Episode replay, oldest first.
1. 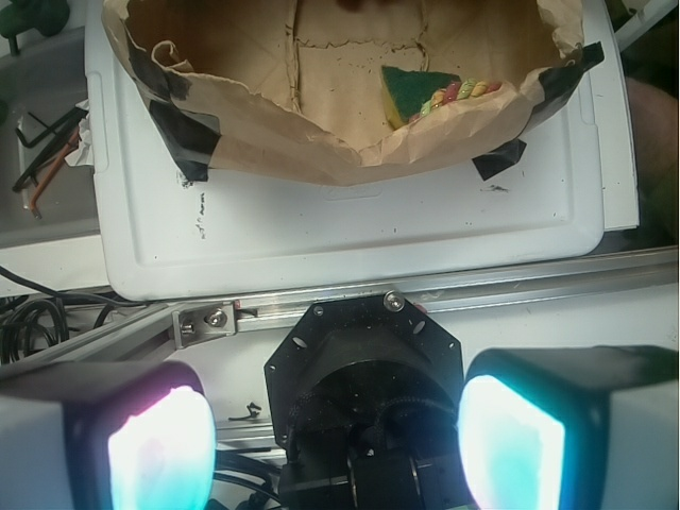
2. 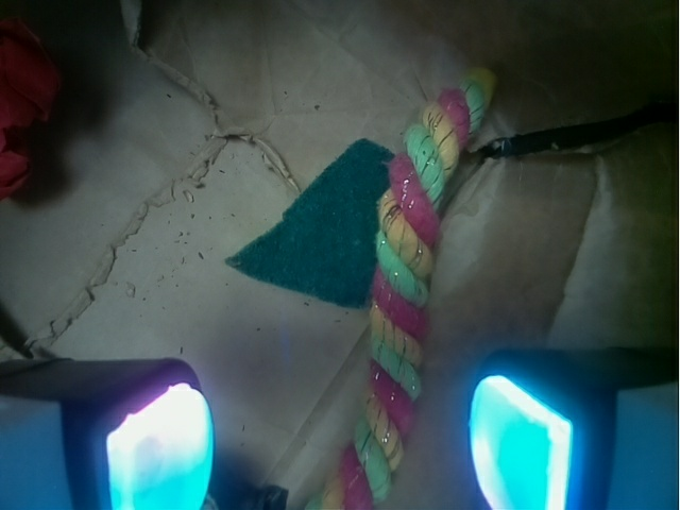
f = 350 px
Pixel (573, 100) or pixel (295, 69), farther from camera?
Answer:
pixel (295, 69)
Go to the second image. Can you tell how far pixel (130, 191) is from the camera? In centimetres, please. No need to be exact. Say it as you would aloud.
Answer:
twelve centimetres
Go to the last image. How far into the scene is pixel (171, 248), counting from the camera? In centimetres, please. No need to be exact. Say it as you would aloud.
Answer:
twelve centimetres
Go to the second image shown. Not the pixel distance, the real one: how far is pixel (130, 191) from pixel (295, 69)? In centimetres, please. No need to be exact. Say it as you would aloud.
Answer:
eight centimetres
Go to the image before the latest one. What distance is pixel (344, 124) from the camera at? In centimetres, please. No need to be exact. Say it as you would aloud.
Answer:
twenty-eight centimetres
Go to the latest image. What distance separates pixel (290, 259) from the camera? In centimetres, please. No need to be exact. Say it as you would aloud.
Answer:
ten centimetres
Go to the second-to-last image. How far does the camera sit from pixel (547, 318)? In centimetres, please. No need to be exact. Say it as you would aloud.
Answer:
twenty-eight centimetres
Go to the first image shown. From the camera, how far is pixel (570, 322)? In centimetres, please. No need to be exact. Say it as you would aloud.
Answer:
twenty-eight centimetres
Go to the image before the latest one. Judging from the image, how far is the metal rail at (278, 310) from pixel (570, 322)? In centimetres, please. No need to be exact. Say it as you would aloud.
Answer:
twenty-four centimetres
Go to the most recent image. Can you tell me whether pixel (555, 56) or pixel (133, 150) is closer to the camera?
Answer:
pixel (555, 56)
